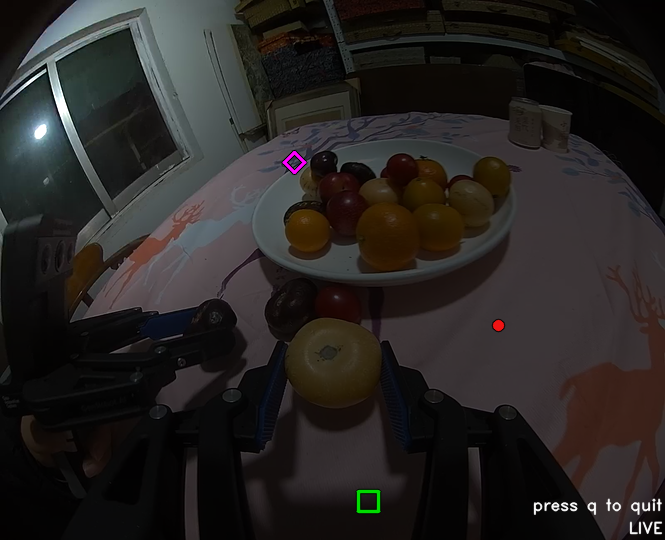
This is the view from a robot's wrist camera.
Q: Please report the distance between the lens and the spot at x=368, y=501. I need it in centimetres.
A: 9.1cm
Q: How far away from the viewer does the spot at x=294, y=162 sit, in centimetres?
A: 42.9cm
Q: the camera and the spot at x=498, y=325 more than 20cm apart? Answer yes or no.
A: no
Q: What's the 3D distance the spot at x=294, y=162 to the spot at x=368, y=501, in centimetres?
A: 48.0cm
